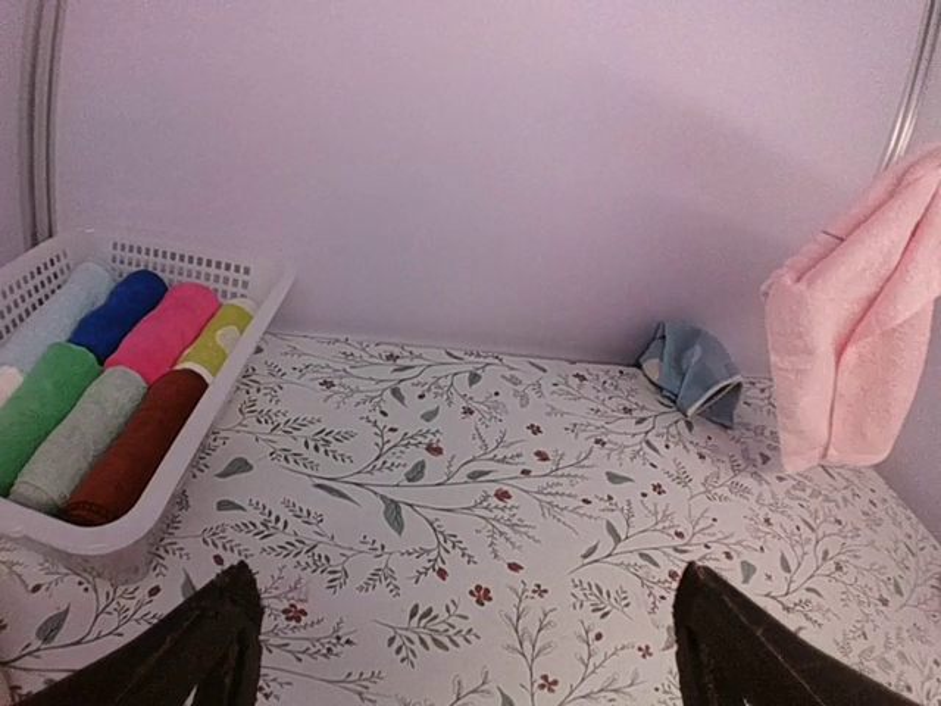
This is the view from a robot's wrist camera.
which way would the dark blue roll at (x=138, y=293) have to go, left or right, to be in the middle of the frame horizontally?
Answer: right
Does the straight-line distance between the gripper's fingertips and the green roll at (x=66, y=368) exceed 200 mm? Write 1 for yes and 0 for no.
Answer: 1
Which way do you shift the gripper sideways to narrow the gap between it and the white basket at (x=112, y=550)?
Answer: left
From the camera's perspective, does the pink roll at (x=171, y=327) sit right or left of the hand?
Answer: left
